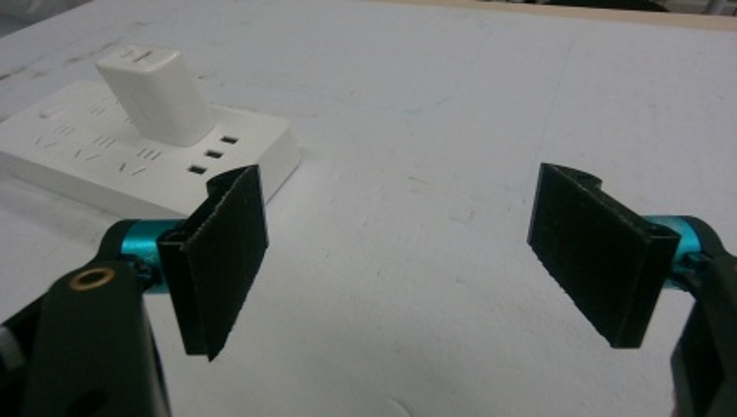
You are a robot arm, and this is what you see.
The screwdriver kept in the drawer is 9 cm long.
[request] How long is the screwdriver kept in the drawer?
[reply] The screwdriver in the drawer is 9 cm long.
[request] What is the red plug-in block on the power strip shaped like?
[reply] It's white, not red, and boxy.
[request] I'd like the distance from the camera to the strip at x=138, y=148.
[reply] 23.0 cm
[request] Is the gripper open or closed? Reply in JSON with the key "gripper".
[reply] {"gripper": "open"}
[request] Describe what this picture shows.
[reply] A gripper with two black pads is held over a pale, scuffed surface, with a white power strip and a white charger plugged into it on the left.
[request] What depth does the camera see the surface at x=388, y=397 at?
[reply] 14.7 cm
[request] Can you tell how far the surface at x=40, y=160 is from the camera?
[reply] 23.2 cm
